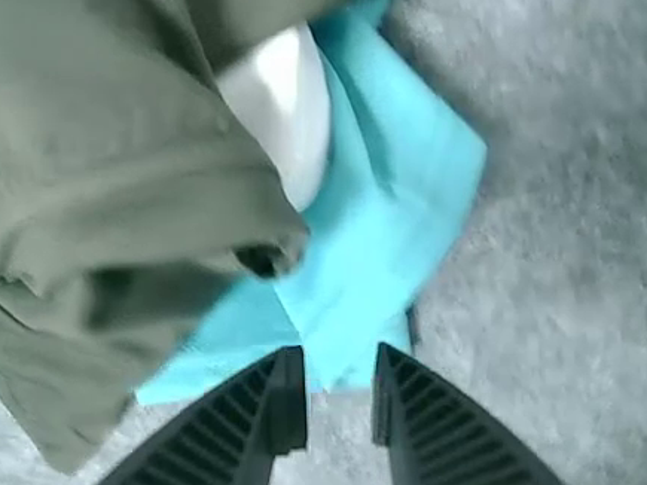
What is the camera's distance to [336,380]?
211mm

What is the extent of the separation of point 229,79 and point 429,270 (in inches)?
2.99

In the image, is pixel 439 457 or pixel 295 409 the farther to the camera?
pixel 295 409

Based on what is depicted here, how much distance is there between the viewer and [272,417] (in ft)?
0.383

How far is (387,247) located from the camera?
0.190 metres

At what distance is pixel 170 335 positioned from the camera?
211 millimetres

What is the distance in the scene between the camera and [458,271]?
0.226 metres

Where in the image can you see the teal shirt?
(384,192)

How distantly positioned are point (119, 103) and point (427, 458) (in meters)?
0.091

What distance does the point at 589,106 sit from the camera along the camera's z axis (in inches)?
8.53

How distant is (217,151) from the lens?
14.6 centimetres

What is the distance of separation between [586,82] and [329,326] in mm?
115

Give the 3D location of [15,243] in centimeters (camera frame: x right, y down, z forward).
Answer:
(-7.8, 0.0, 17.3)

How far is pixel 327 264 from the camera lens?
0.651 ft

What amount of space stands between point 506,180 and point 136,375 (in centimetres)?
13.7

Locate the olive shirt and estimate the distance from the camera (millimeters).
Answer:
[34,116], 139 millimeters

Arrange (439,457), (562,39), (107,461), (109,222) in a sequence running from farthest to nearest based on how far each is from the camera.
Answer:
(107,461), (562,39), (109,222), (439,457)

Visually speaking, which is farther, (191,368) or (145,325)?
(191,368)

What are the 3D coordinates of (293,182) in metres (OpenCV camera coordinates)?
(-0.008, -0.017, 0.187)
